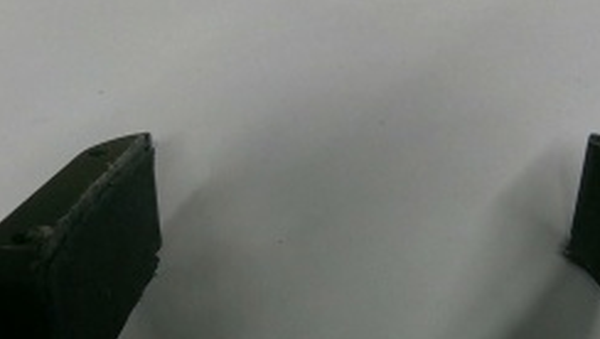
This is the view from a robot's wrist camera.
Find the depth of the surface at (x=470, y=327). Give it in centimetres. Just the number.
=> 9.9
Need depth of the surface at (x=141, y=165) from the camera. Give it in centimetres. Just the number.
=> 8.5
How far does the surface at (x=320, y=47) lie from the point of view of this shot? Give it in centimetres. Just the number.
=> 12.3
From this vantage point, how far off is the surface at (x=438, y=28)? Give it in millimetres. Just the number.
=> 125
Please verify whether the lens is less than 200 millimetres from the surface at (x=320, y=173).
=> yes
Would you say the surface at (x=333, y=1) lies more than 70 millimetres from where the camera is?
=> yes
